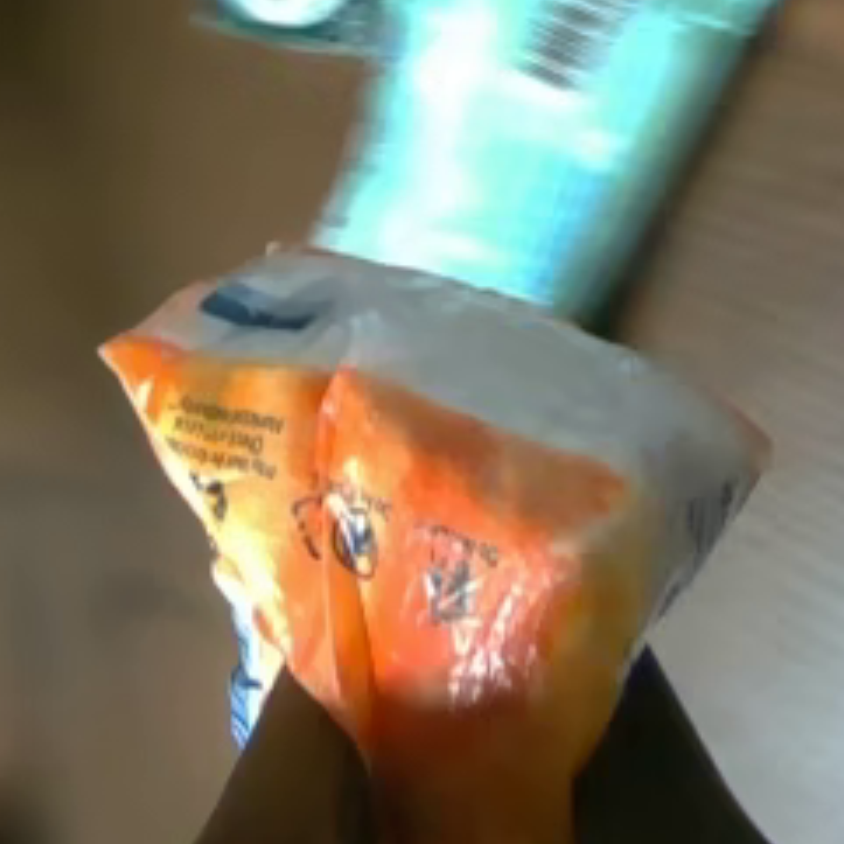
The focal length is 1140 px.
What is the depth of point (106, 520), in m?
0.37
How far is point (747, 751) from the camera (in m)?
0.20
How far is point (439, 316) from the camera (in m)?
0.10
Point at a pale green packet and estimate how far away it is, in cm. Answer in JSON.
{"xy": [576, 5], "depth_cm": 19.2}
